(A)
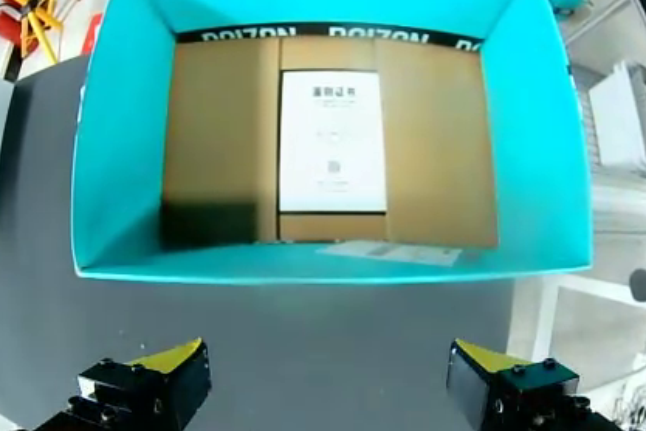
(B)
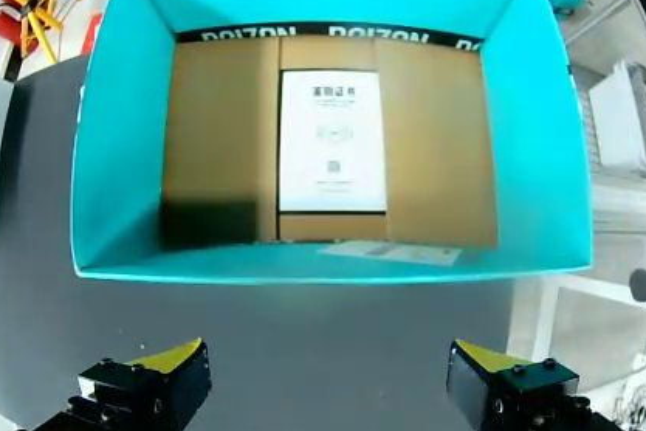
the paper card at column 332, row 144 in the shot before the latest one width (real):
11.4 centimeters.
